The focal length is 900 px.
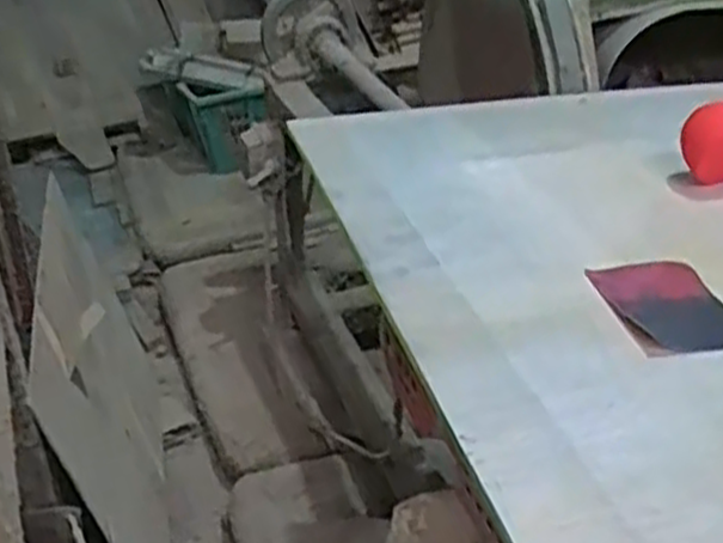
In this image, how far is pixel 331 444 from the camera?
52.36 inches

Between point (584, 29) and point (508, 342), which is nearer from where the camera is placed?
point (508, 342)

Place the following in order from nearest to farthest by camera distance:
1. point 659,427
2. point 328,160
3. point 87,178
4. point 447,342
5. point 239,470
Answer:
point 659,427 < point 447,342 < point 328,160 < point 239,470 < point 87,178

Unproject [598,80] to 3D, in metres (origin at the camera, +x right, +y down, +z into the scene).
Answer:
(0.160, -0.129, 0.611)

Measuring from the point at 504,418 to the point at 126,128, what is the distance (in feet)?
7.283

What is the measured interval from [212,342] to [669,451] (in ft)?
4.535

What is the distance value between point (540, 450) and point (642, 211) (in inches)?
6.98

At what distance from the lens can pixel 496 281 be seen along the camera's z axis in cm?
35.6

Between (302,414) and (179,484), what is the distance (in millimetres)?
212

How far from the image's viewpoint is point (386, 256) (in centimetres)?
36.9

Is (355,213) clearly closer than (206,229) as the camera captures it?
Yes

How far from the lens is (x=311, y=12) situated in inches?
54.66

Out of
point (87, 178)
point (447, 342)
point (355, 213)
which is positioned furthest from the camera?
point (87, 178)

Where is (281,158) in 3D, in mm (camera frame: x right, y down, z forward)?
(-123, -173, 1385)

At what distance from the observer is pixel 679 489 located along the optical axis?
24.7 cm

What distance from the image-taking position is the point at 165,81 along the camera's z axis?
2231 mm

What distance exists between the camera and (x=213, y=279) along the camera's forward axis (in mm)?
1808

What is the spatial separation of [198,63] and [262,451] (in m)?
1.119

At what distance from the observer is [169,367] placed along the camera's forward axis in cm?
163.1

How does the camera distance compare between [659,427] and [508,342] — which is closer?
[659,427]

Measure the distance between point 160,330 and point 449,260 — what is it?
146.9 centimetres

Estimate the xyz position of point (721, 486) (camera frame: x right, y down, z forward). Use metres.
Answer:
(0.098, 0.058, 0.248)

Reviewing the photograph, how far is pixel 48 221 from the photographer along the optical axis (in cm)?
117.0
